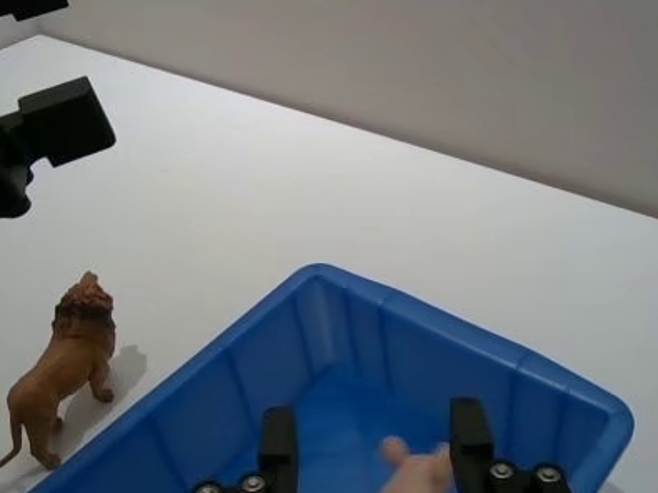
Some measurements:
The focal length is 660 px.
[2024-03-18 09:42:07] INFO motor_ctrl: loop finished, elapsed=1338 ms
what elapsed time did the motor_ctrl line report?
it reported an elapsed time of 1338 ms.
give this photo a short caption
toy lion beside a blue bin
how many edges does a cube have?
twelve edges
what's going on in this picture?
a gripper is over a blue plastic bin with a pinkish object near its fingers, and a toy lion stands on the white table to the left.
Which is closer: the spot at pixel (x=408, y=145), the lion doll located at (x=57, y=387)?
lion doll located at (x=57, y=387)
